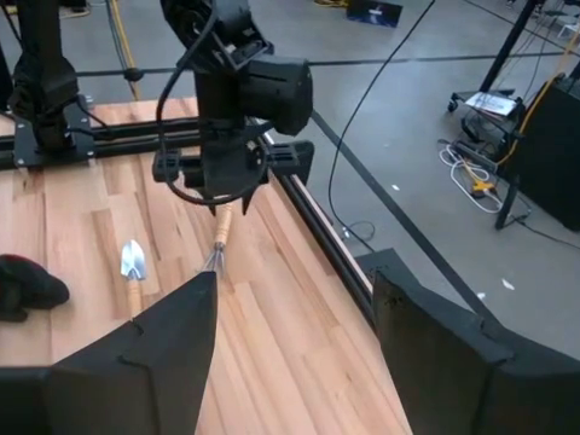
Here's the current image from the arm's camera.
**Is the point at <448, 294> nearer the camera than the point at <406, 128>, or is it the reverse?**
the point at <448, 294>

**Of the point at <227, 340> and the point at <460, 114>, which lies nearer to the camera?**
the point at <227, 340>

**Let me know the depth of the point at <220, 309>. Don't use digits.**
fifty-one centimetres

**I need to know which is nearer the camera, the point at <151, 330> or the point at <120, 145>.**
the point at <151, 330>

